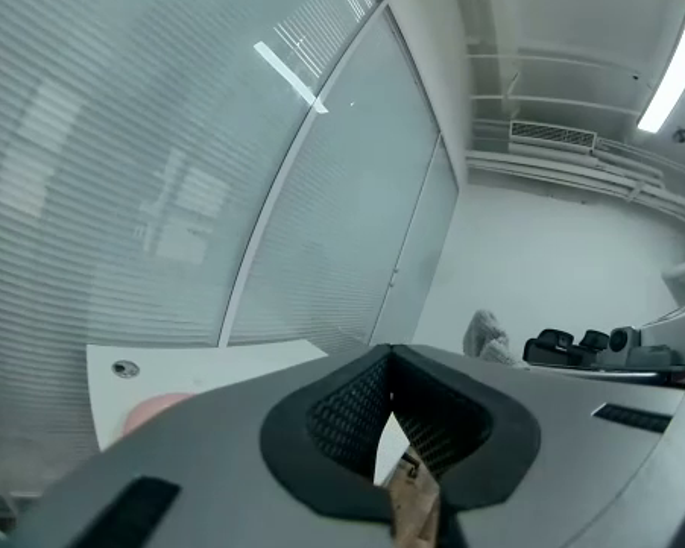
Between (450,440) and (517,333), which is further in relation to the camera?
(517,333)

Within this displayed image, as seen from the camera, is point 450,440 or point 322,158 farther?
point 322,158

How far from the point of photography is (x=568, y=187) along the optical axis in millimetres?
1719

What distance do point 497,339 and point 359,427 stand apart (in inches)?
3.90

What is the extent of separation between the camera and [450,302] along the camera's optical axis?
7.447 ft

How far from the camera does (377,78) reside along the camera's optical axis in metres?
0.809

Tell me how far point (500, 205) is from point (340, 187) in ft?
7.164

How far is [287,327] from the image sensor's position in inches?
37.75

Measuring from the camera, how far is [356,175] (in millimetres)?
961

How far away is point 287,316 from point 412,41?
1543 mm

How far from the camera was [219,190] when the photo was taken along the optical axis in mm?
582

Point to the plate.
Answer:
(152,412)

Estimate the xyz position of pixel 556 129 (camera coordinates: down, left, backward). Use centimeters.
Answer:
(-129.7, -196.1, -127.9)

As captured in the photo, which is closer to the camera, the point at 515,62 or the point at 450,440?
the point at 450,440

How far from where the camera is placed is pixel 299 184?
2.510 feet

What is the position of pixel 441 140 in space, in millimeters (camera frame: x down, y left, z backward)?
(-1066, -769, -1513)

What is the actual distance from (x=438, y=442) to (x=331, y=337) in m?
1.195

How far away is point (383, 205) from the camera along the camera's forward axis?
1.200 m
